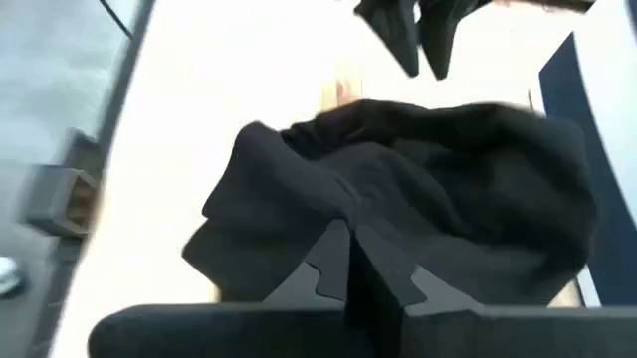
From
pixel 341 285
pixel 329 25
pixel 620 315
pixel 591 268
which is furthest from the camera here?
pixel 329 25

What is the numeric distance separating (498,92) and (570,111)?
0.095 metres

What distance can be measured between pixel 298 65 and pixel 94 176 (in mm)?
247

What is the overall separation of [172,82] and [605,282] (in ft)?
1.572

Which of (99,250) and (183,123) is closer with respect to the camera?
(99,250)

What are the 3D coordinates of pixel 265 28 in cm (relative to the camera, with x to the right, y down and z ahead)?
(-7.0, -19.4, 40.7)

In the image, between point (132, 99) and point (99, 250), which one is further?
point (132, 99)

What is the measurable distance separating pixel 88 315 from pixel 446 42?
1.212ft

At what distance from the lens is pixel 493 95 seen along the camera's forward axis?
436 mm

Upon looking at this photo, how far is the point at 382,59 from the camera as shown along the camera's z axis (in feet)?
1.393

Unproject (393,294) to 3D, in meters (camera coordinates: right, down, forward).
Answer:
(0.014, 0.022, 0.063)

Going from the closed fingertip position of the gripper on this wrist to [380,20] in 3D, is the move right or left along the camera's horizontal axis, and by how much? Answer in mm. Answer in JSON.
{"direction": "right", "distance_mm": 41}

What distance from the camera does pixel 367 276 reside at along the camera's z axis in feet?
0.267

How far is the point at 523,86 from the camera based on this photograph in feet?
1.497

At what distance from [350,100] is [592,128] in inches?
10.10

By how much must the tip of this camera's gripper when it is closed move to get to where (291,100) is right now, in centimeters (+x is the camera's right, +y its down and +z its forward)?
(-4.4, -11.0, 25.8)

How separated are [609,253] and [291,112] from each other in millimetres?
343

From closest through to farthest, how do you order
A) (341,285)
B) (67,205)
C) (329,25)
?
(341,285) < (67,205) < (329,25)

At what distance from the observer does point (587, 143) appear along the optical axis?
338 mm

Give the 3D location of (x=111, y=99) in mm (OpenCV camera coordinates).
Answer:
(-211, -83, 324)

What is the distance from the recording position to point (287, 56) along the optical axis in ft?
1.296

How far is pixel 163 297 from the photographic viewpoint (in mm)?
259

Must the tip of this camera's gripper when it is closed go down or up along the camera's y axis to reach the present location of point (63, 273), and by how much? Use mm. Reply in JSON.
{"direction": "down", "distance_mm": 55}

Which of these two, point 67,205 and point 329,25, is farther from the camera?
point 329,25

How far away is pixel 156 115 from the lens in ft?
1.071

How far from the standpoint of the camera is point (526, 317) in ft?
0.115

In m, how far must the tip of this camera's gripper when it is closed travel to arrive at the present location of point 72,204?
0.247
